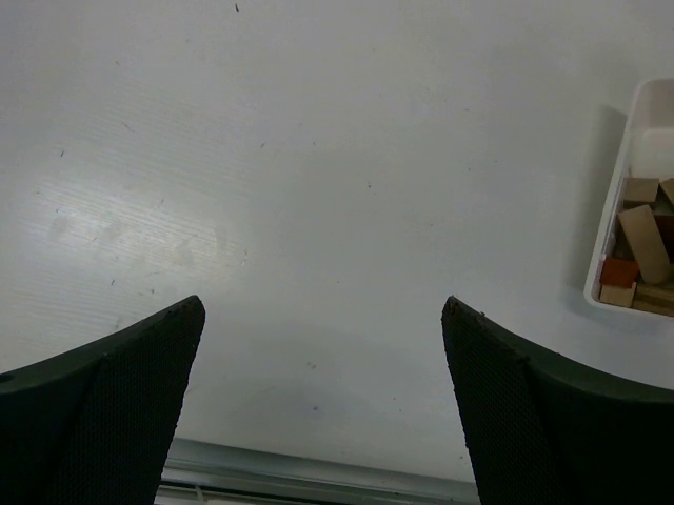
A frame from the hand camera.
I'd like the distance from the camera to pixel (330, 362). -> 39.3 centimeters
Who's farther from the camera here, pixel (110, 321) or pixel (511, 241)? -> Pixel (511, 241)
how much farther is pixel (285, 80) compared to pixel (23, 273) -> 7.7 centimeters
How far does pixel (157, 140) sit from pixel (511, 241)? -> 38.1 centimeters
